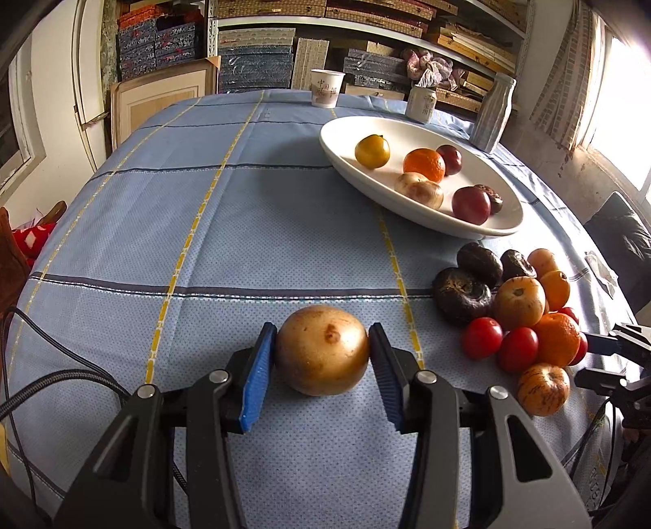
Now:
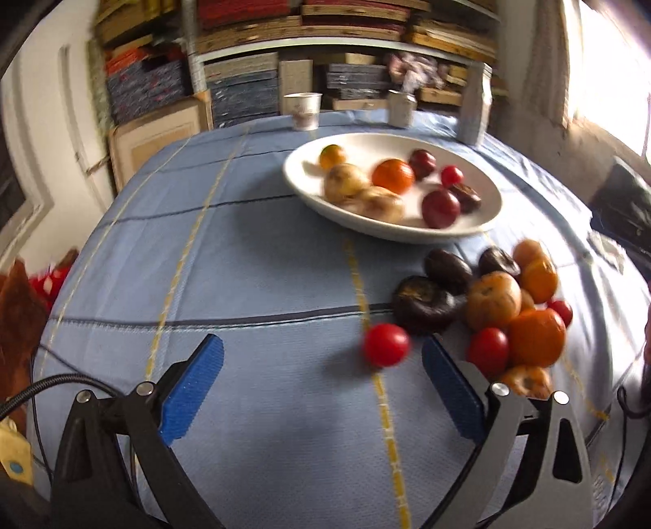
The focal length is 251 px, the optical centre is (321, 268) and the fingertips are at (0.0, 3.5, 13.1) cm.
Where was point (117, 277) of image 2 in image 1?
[116, 232]
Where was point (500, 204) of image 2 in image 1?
[521, 211]
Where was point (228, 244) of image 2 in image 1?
[250, 208]
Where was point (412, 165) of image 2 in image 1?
[442, 159]
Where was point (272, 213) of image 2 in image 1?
[298, 182]
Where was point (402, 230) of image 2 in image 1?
[446, 220]
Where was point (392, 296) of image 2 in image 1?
[431, 283]
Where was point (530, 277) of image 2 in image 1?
[546, 284]
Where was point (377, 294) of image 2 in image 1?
[414, 279]
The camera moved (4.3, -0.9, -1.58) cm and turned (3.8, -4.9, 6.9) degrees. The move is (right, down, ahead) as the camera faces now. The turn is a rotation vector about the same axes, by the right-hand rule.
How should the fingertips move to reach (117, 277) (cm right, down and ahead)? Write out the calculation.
Match in image 1: (116, 232)
Lens distortion: too large to triangulate
Estimated depth ≈ 20.0 cm
Right of the camera ≈ -21.6 cm
Down from the camera ≈ 1.0 cm
Offset = (right, down, depth) - fingertips = (-21.6, 1.0, 20.0) - (0.0, 3.5, 13.1) = (-21.6, -2.5, 6.9) cm
If I closed now, would that point be between the fingertips? no
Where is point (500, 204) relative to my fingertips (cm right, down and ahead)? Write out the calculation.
Match in image 1: (521, 211)
Lens distortion: too large to triangulate
Estimated depth ≈ 21.2 cm
Right of the camera ≈ 19.1 cm
Down from the camera ≈ -6.9 cm
Offset = (right, down, depth) - fingertips = (19.1, -6.9, 21.2) - (0.0, 3.5, 13.1) = (19.1, -10.4, 8.1) cm
If I closed now, would that point be between the fingertips? no
